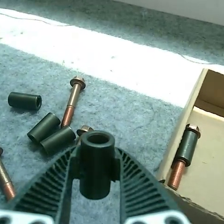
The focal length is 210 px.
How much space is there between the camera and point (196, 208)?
154mm

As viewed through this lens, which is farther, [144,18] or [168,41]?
[144,18]

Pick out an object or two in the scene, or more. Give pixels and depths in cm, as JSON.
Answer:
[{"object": "upright black sleeve", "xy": [96, 163], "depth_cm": 11.5}]

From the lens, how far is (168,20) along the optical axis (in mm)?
404

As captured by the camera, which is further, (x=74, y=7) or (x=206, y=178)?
(x=74, y=7)

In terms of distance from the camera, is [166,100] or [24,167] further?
[166,100]

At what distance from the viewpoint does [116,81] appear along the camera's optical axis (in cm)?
29.5

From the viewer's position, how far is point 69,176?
10.3 cm

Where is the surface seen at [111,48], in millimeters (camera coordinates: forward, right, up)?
(341, -1, 103)

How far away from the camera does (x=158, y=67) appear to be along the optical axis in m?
0.318

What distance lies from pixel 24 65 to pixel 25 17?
134 millimetres

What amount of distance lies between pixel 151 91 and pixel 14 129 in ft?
0.585

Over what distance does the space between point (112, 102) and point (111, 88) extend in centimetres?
2.3

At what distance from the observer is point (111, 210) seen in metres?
0.192

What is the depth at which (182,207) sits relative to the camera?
163 millimetres

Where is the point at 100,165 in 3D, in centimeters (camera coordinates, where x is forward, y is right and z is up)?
(11.5, -0.6, -2.9)

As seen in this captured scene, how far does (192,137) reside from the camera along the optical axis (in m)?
0.225

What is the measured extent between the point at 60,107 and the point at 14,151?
0.239 feet
